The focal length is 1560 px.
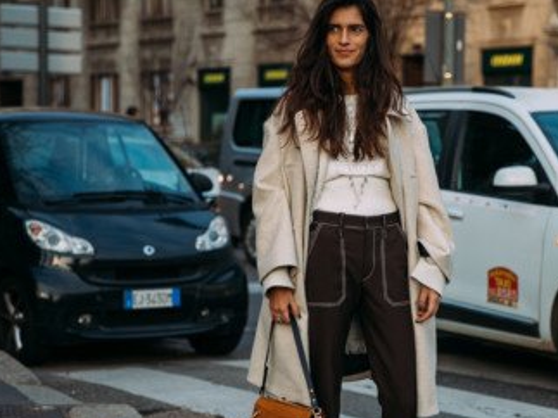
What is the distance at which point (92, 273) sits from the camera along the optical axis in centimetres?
1012

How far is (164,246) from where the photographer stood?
1032 centimetres

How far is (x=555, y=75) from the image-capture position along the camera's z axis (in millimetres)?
35258

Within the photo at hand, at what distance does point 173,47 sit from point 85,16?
17.6ft

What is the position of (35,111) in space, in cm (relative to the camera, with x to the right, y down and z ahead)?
(-177, -71, 1150)

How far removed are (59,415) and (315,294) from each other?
2.49 metres

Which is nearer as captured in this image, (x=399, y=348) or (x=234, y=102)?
(x=399, y=348)

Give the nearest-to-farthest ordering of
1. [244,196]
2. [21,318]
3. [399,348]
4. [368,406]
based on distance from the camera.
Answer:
[399,348] < [368,406] < [21,318] < [244,196]

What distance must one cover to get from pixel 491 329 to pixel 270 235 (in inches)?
191

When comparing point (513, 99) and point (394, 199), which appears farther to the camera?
point (513, 99)

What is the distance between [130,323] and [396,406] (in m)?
5.25

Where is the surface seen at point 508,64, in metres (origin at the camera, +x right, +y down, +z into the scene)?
(5.41, -3.40, 36.67)

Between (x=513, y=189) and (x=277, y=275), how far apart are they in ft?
14.6

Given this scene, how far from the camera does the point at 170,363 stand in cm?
1055

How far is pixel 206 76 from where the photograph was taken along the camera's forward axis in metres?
46.4

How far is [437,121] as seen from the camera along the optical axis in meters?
10.5

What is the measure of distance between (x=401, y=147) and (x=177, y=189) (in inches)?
244

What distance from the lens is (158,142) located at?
11671mm

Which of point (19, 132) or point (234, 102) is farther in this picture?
point (234, 102)

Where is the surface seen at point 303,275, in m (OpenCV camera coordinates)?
(0.08, 0.22, 5.08)

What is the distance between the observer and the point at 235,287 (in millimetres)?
10608

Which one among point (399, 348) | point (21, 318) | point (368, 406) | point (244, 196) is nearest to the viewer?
point (399, 348)

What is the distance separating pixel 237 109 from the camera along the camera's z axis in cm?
2037
